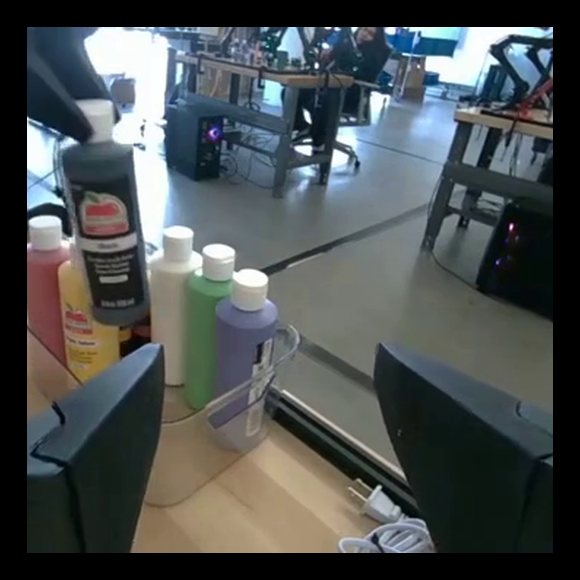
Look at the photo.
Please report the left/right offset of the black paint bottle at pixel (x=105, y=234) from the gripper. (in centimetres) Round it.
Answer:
left 10 centimeters
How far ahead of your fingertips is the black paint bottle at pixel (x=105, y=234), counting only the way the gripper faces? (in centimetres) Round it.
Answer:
21 centimeters
